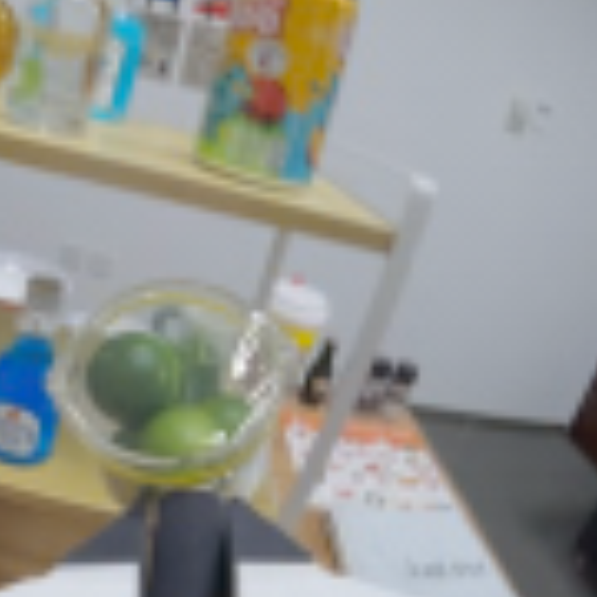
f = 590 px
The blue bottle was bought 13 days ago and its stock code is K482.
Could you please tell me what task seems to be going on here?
A gripper seems to be holding or moving a clear container with green, round fruit in it.
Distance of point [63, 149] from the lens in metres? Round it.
Around 0.2 metres.
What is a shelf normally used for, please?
Storing or displaying items
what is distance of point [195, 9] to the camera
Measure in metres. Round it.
Its depth is about 1.8 metres.
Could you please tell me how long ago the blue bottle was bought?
13 days ago
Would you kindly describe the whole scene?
A clear round container with green, round fruit-like items sits in front of a dark gripper, next to a blue bottle. Above it is a light wooden shelf with a colourful yellow container and some clear glassware. A pale wall and a dark grey floor are visible in the background.
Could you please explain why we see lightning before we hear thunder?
Light travels much faster than sound, so the flash reaches us first.
